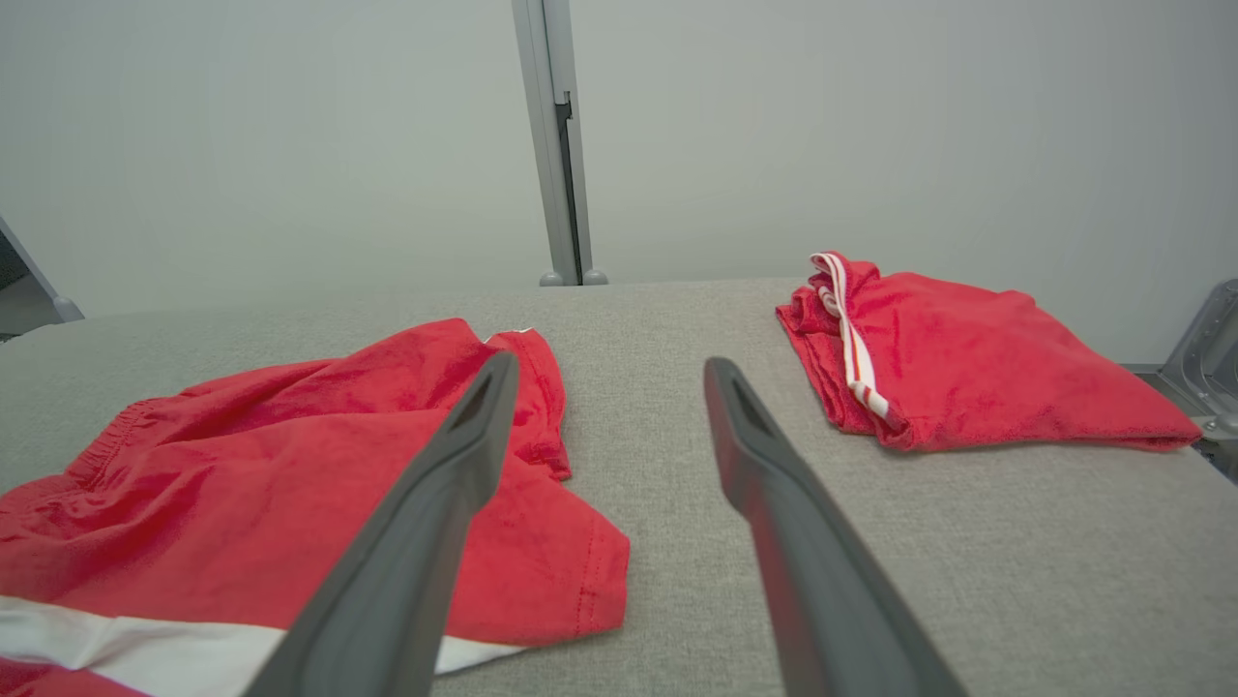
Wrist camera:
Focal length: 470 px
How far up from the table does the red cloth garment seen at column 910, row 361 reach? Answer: It stands 4.1 centimeters high.
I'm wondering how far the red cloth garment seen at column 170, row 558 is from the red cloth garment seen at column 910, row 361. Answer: Roughly 39.1 centimeters in a straight line.
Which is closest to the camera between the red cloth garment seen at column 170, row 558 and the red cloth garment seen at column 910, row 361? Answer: The closer one is the red cloth garment seen at column 170, row 558.
